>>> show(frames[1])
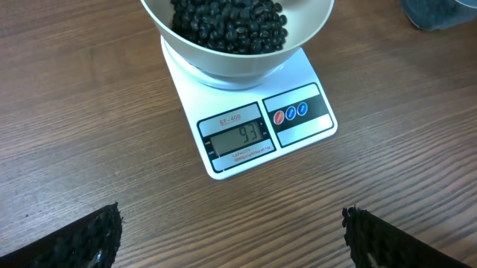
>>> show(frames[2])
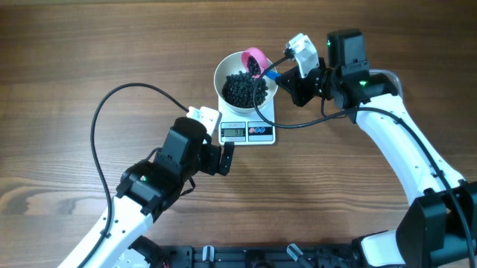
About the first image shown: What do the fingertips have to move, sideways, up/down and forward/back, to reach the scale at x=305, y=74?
Right 7.5 cm, then up 1.3 cm, then forward 20.3 cm.

